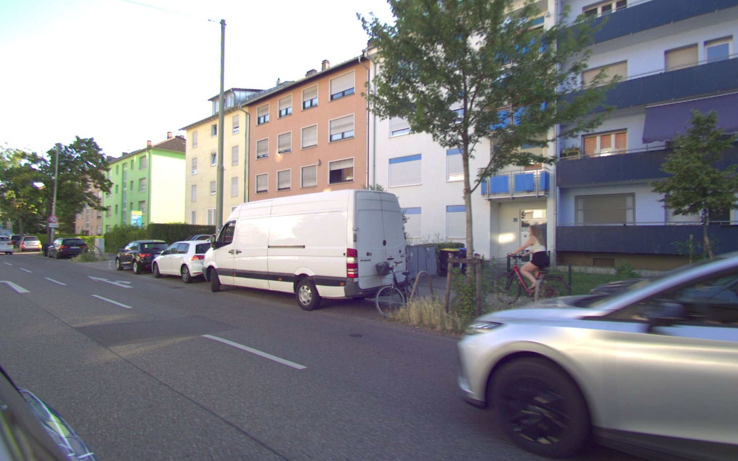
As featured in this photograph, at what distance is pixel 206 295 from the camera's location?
37.6 ft

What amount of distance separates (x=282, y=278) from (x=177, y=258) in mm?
6869

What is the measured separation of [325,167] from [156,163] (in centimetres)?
3060

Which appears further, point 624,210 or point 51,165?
point 51,165

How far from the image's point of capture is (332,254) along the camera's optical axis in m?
8.09

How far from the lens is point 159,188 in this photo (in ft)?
153

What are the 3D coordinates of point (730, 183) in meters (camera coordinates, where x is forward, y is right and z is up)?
(9.83, 8.98, 1.15)

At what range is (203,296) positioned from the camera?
11.2m

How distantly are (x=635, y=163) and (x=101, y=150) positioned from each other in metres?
38.9

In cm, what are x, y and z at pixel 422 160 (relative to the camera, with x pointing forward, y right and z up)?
(2106, 285, 368)

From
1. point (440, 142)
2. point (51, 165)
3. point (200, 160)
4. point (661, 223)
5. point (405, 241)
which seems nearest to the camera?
point (440, 142)

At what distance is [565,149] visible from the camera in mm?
17387

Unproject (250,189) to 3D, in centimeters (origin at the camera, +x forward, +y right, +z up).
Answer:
(3215, -991, 333)

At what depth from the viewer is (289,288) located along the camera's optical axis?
902 cm

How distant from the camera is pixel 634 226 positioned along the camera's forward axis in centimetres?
1575

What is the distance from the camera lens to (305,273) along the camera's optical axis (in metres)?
8.60

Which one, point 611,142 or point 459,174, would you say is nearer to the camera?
point 611,142

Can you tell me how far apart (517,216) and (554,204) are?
230cm

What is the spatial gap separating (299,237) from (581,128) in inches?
232

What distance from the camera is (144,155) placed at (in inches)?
1872

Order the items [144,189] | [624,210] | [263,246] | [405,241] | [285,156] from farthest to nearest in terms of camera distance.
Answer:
[144,189] → [285,156] → [624,210] → [263,246] → [405,241]

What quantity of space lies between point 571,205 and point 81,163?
1431 inches

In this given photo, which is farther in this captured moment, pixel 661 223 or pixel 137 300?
pixel 661 223
